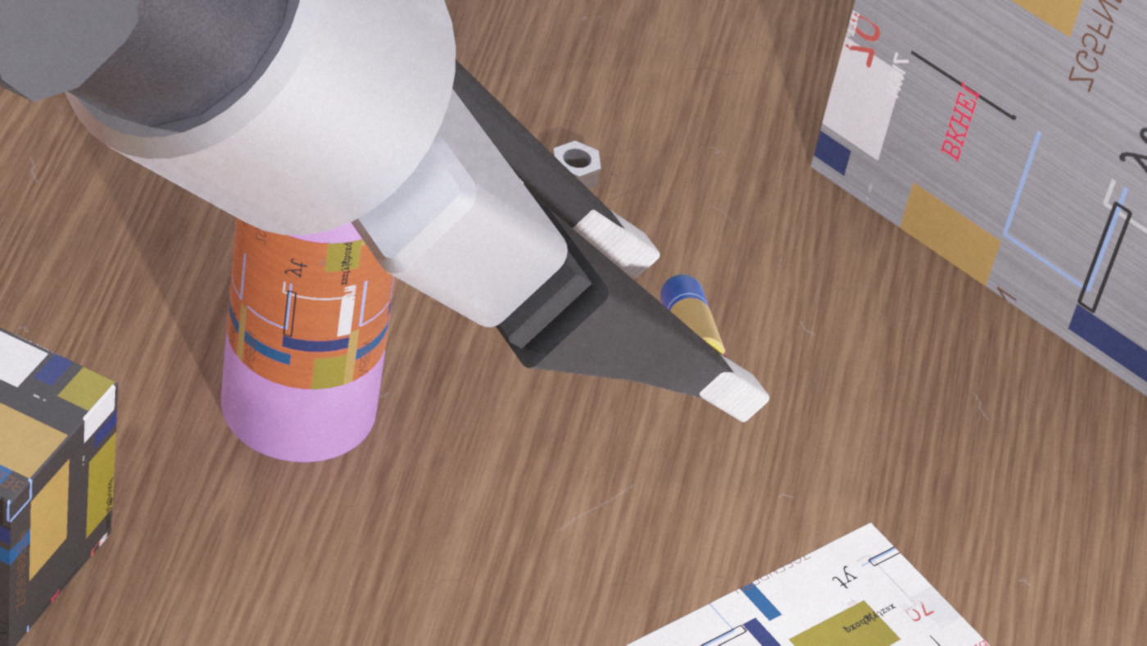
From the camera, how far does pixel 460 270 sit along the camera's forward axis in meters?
0.559

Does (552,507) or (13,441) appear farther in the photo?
(552,507)

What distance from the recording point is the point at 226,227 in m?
1.195

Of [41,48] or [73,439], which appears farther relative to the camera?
[73,439]

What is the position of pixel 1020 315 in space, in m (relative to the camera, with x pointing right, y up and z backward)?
(0.187, 0.003, -1.227)

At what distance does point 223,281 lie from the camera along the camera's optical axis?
3.849 ft

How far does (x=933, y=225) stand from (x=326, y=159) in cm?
73.3

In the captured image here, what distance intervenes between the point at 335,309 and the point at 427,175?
508 millimetres

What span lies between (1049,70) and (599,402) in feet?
0.723

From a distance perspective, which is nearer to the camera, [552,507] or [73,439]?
[73,439]

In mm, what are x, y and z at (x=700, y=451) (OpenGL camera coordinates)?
(49, -50, -1145)

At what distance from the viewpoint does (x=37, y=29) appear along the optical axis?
0.456 meters

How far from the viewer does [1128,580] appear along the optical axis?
1.129 m

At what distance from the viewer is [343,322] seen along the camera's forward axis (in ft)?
3.485

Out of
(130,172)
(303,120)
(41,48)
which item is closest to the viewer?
(41,48)

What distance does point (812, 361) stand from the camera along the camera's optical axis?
118.9 centimetres

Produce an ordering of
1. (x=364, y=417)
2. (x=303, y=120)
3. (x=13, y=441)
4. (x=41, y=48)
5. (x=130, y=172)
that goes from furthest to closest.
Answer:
(x=130, y=172) → (x=364, y=417) → (x=13, y=441) → (x=303, y=120) → (x=41, y=48)

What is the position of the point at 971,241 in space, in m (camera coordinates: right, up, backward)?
(0.166, 0.034, -1.228)

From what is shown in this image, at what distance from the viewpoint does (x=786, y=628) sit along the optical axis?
108.7 centimetres

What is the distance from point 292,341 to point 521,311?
494mm

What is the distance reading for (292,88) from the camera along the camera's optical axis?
0.515 metres

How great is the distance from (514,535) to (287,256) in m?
0.144

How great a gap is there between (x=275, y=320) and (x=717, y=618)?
0.196m
